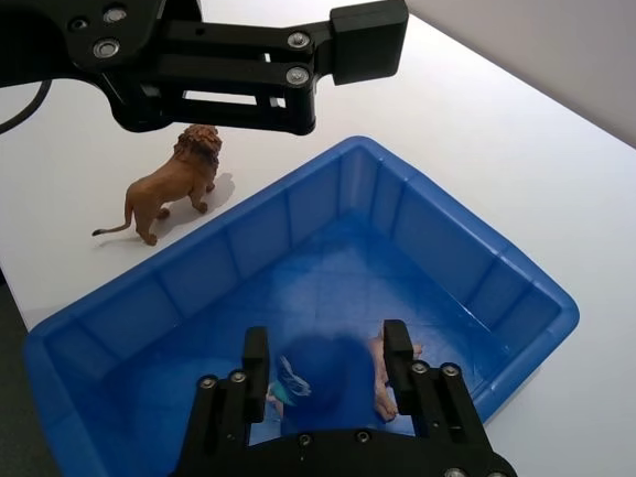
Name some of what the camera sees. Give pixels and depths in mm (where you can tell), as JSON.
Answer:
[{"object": "black cable", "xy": [18, 120]}, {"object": "counter", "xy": [492, 132], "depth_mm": 409}, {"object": "blue box", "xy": [239, 240], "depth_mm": 279}, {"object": "brown lion doll", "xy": [166, 191], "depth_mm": 314}]

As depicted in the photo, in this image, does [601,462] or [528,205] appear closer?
[601,462]

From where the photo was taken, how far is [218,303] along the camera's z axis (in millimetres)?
304

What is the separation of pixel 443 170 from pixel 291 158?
0.136m

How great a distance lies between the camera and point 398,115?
42.3cm

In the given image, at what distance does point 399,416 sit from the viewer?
26.6cm

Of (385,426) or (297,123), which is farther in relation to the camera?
(385,426)

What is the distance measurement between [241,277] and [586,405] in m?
0.238

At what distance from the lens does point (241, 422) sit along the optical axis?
11.2 centimetres

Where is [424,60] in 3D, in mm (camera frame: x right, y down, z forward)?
(117, -196, 472)

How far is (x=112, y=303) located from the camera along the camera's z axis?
9.39 inches

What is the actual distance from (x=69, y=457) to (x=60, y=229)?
8.43 inches

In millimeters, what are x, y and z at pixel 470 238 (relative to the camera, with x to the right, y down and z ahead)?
(91, 0, 261)

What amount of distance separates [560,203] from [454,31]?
0.256 meters

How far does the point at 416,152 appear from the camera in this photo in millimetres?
396

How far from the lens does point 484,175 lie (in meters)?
0.380

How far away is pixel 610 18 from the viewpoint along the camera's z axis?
1.215 ft

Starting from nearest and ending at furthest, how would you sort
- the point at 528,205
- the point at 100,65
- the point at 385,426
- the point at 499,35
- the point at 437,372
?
the point at 100,65 < the point at 437,372 < the point at 385,426 < the point at 528,205 < the point at 499,35
